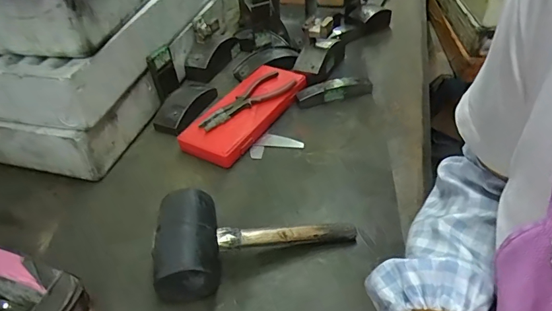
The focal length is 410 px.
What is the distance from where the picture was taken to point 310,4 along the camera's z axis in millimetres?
927

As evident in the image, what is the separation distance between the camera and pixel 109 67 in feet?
1.89

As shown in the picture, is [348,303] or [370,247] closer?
[348,303]

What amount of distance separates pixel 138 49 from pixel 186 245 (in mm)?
371

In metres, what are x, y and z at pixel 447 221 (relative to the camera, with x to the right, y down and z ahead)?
(0.143, 0.055, 0.340)

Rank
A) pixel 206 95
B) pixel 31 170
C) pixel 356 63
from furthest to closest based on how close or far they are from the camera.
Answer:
pixel 356 63
pixel 206 95
pixel 31 170

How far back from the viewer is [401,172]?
0.59 meters

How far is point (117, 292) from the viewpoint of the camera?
462 millimetres

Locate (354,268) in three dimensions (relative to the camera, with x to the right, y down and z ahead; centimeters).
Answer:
(9.2, 13.2, 47.5)

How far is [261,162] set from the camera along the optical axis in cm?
62.2

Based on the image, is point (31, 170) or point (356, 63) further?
point (356, 63)

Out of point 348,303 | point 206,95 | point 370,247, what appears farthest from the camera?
point 206,95

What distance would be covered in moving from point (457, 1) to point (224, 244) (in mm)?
1213

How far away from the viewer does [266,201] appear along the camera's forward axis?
55.7 centimetres

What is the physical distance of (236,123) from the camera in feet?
2.14

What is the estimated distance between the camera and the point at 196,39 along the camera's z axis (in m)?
0.81

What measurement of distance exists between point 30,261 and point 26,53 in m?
0.28

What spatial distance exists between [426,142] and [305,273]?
31.5cm

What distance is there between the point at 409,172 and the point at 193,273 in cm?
34.8

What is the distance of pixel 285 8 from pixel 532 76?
84.2cm

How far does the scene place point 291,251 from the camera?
499 millimetres

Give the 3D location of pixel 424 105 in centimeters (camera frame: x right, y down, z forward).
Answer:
(26.8, -9.1, 73.4)

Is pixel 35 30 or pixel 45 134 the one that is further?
pixel 45 134
